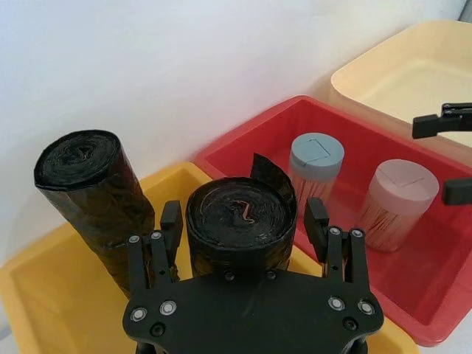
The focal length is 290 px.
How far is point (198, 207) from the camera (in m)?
0.149
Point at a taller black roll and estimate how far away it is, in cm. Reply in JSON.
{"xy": [84, 173], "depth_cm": 14.6}
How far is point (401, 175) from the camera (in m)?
0.249
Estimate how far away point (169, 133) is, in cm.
26.7
